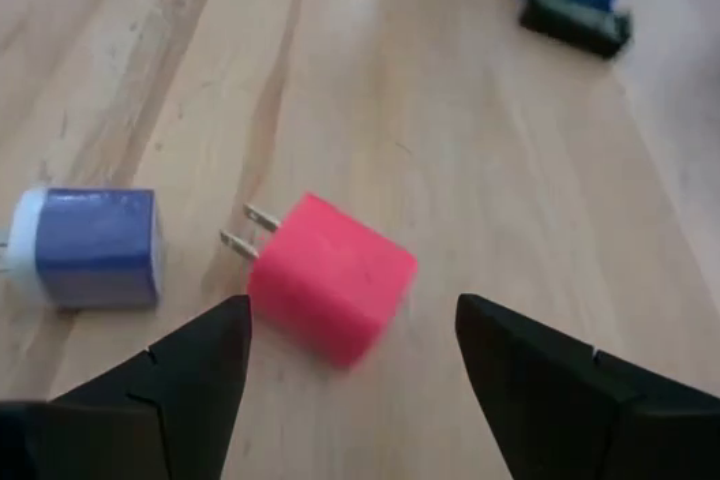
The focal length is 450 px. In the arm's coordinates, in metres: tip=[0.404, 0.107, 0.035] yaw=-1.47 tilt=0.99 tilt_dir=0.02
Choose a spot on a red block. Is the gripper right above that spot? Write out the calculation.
Red block: pixel (333, 296)
Where the gripper would land: (342, 330)
Offset right in the picture ≈ -0.003 m
Offset up in the picture ≈ 0.007 m
Picture right, in the arm's axes = (cos(yaw), sin(yaw)) = (cos(-1.47), sin(-1.47)) = (0.101, -0.995)
Picture up, in the arm's axes = (-sin(yaw), cos(yaw)) = (0.995, 0.101)
Move = offset right × picture right + offset up × picture up = -0.003 × (0.101, -0.995) + 0.007 × (0.995, 0.101) = (0.007, 0.004) m
Goal = tip + move = (0.404, 0.107) + (0.007, 0.004) = (0.411, 0.111) m
Distance to move = √(0.007² + 0.004²) = 0.008 m
Lined up (within 0.02 m)? 0.008 < 0.02, so yes
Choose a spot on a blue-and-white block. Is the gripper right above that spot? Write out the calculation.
Blue-and-white block: pixel (87, 248)
Where the gripper would land: (342, 330)
Offset right in the picture ≈ -0.069 m
Offset up in the picture ≈ 0.016 m
Picture right, in the arm's axes = (cos(yaw), sin(yaw)) = (cos(-1.47), sin(-1.47)) = (0.101, -0.995)
Picture up, in the arm's axes = (-sin(yaw), cos(yaw)) = (0.995, 0.101)
Move = offset right × picture right + offset up × picture up = -0.069 × (0.101, -0.995) + 0.016 × (0.995, 0.101) = (0.009, 0.070) m
Goal = tip + move = (0.404, 0.107) + (0.009, 0.070) = (0.413, 0.177) m
Distance to move = √(0.009² + 0.070²) = 0.071 m
Lined up (within 0.02 m)? 0.071 ≥ 0.02, so no
